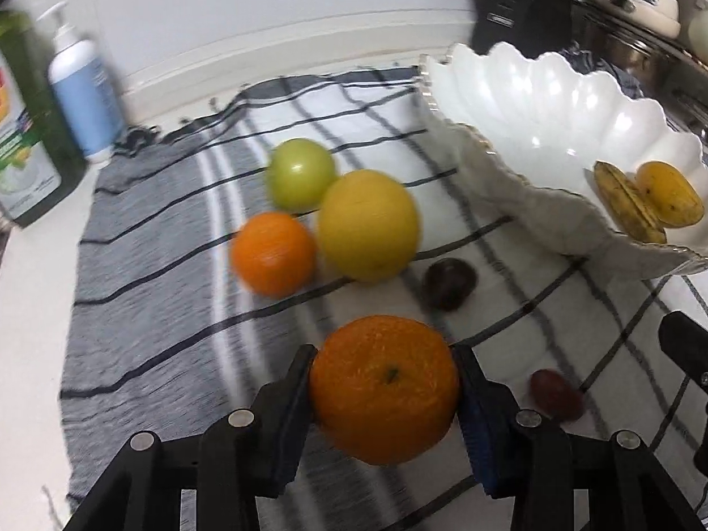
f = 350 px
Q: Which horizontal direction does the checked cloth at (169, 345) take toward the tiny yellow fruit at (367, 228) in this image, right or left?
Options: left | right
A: right
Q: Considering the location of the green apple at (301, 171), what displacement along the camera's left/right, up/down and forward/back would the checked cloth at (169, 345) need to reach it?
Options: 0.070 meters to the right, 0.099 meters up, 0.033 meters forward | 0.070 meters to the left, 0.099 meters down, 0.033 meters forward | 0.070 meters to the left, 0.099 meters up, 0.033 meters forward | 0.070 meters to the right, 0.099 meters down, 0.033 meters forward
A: 0.070 meters to the right, 0.099 meters up, 0.033 meters forward
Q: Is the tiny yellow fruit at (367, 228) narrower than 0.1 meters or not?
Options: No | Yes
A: Yes
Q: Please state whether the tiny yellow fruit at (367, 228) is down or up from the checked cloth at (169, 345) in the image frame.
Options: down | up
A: up
